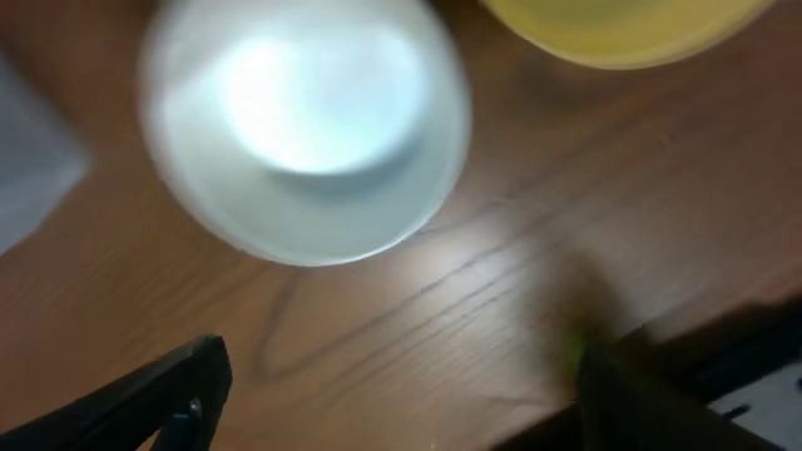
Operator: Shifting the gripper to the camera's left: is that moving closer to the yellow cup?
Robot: no
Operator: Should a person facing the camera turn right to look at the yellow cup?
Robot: no
